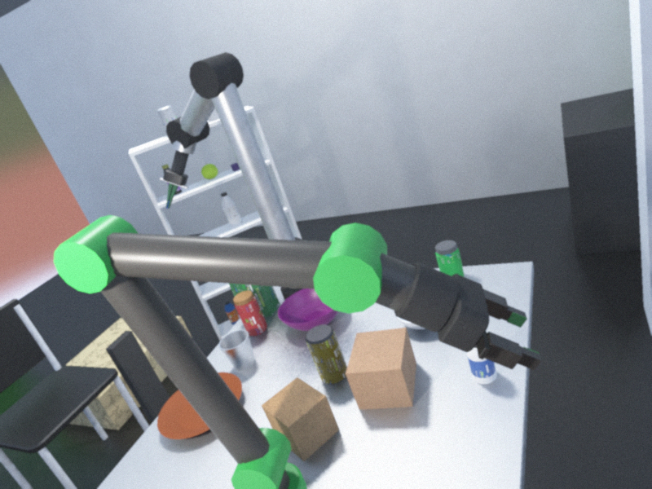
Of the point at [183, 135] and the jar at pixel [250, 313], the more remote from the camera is the point at [183, 135].
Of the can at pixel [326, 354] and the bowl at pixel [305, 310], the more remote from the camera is the bowl.
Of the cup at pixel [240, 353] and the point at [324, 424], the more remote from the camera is the cup at pixel [240, 353].
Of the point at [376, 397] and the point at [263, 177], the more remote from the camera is the point at [263, 177].
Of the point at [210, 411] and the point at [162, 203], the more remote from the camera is the point at [162, 203].
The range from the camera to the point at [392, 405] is 1.0 metres.
